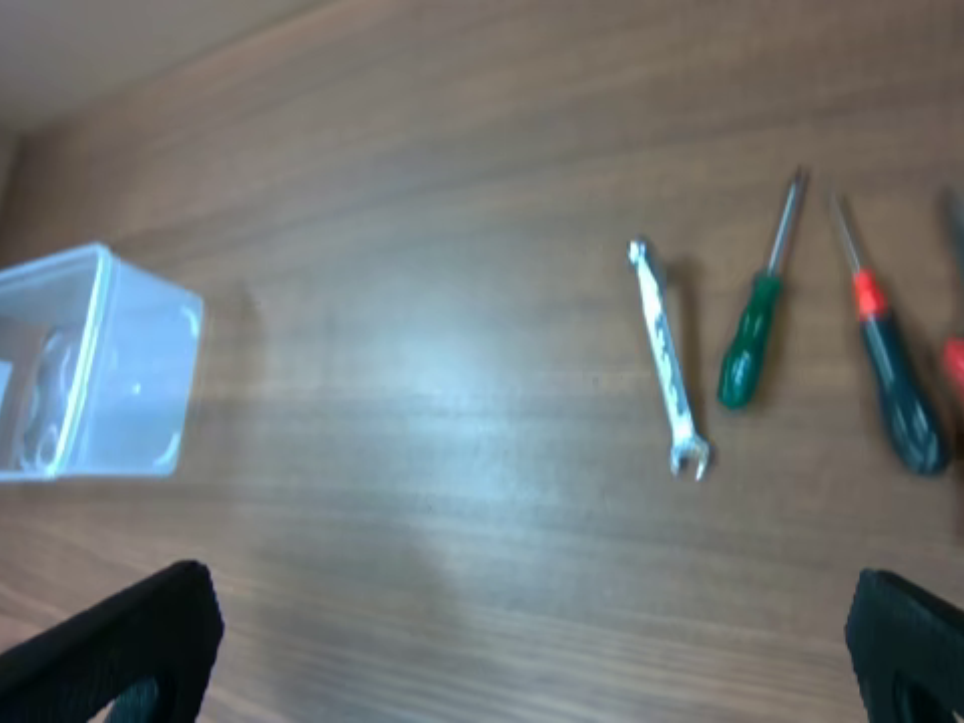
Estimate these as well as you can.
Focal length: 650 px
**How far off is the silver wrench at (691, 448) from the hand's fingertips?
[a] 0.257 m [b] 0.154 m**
[a]

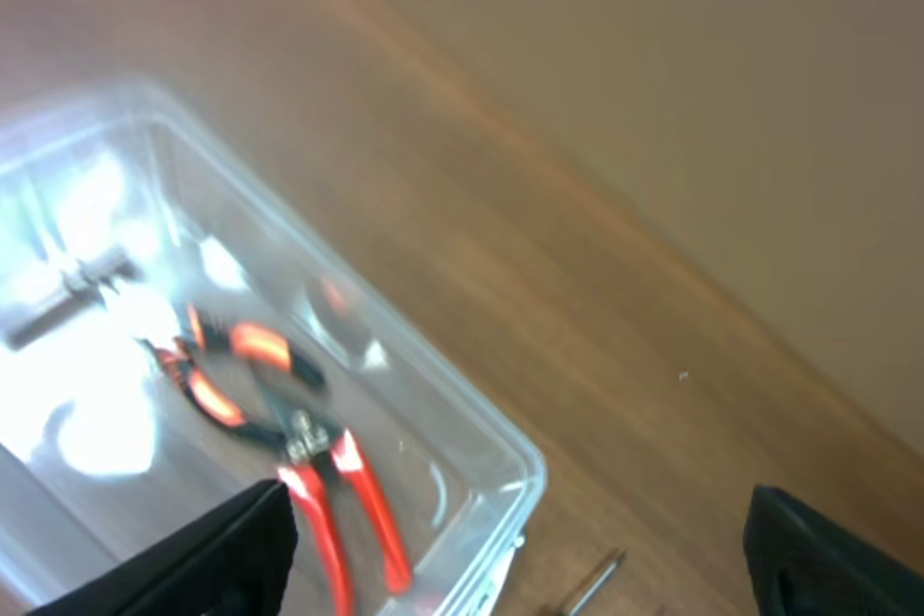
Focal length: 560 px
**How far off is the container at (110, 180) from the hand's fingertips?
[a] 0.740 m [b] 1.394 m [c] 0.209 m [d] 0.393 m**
[d]

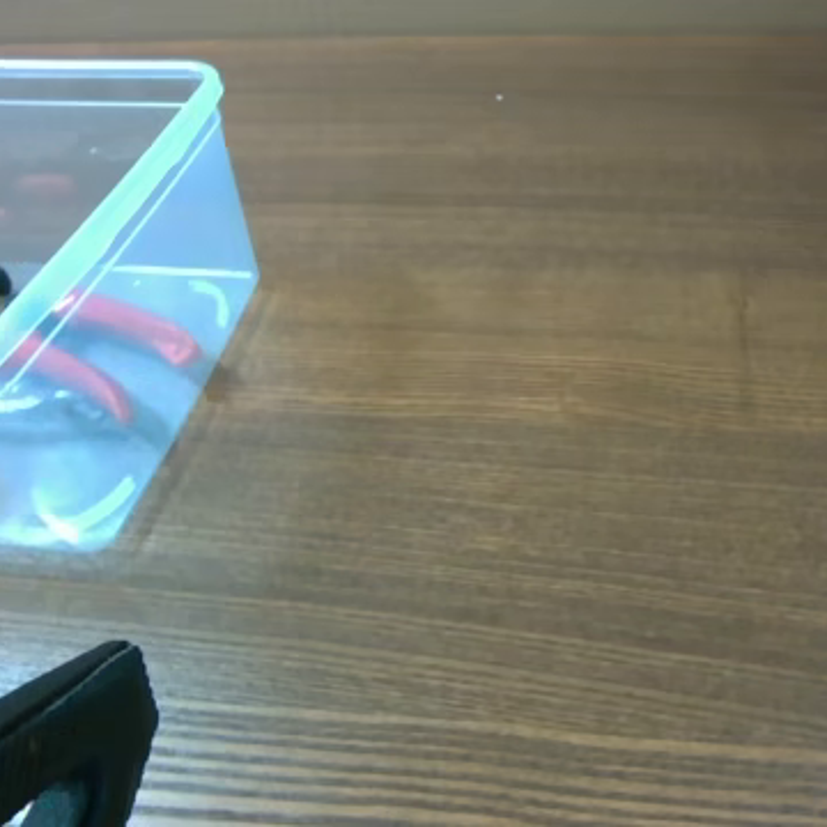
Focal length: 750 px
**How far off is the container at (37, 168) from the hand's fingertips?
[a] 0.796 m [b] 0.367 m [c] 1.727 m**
[b]

